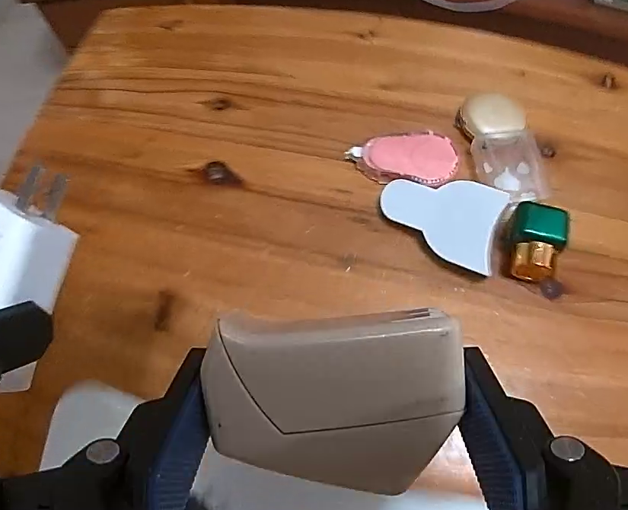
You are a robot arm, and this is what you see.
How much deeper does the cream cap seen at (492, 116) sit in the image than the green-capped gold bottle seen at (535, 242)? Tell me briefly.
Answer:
Approximately 52 millimetres.
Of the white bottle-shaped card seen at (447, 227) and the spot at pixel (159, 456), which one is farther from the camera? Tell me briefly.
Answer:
The white bottle-shaped card seen at (447, 227) is more distant.
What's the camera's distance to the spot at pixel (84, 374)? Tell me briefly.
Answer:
I'd say 298 millimetres.
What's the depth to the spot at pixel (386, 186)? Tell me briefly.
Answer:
301 millimetres from the camera.
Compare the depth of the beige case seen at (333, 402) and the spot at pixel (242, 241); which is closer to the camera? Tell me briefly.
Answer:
Going with the beige case seen at (333, 402).
